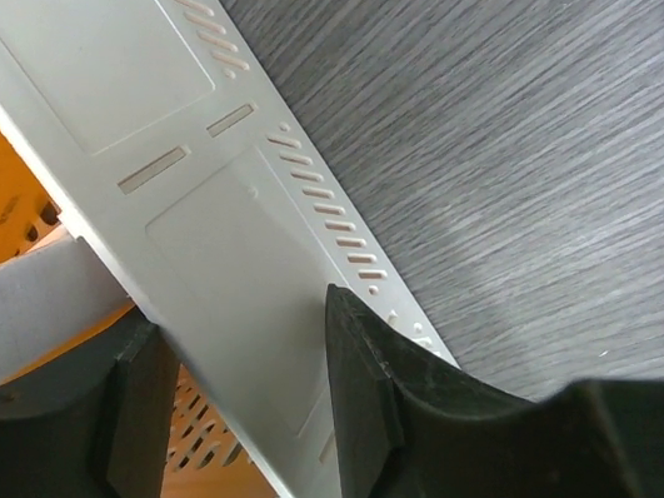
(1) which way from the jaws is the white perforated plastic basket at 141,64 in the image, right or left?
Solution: left
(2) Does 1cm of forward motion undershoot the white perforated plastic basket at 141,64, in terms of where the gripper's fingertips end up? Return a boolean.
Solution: true
